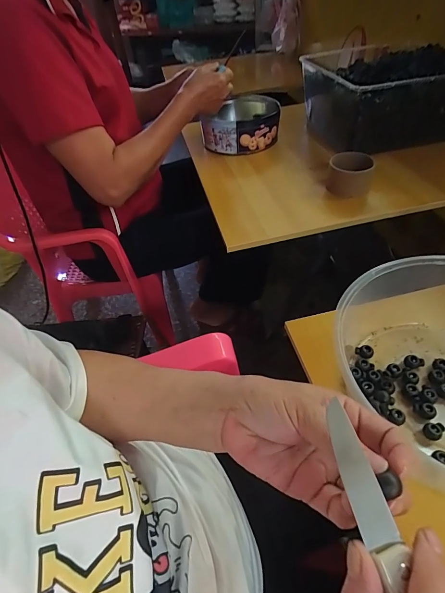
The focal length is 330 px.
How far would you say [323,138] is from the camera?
0.811m

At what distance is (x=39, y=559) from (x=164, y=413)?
0.120 meters

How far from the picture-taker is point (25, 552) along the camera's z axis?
0.539ft

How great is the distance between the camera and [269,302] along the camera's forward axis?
1.069 meters

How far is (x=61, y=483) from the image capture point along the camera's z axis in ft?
0.624

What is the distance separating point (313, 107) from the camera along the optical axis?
2.854 ft

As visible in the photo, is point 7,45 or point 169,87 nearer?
point 7,45

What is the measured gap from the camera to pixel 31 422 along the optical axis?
7.52 inches

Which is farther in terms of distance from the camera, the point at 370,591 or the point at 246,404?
the point at 246,404

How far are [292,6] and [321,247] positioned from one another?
4.585 feet

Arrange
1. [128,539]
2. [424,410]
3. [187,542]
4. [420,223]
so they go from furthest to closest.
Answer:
[420,223]
[424,410]
[187,542]
[128,539]

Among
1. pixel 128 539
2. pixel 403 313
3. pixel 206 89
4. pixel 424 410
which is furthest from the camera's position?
pixel 206 89

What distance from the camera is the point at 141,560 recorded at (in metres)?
0.205

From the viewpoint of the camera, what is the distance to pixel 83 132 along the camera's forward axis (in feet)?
1.854

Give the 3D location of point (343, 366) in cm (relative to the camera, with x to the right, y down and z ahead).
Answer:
(11.6, 6.8, 31.7)

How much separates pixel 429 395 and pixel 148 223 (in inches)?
27.16

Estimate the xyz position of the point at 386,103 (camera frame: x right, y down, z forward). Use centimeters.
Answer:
(33.1, -39.0, 66.7)

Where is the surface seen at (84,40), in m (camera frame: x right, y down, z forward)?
(-0.268, -0.496, 0.640)

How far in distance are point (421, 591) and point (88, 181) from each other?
0.654 meters

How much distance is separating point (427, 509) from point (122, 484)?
0.248 meters

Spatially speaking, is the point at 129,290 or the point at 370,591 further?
the point at 129,290

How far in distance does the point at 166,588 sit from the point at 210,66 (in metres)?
0.831

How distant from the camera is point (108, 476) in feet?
0.691
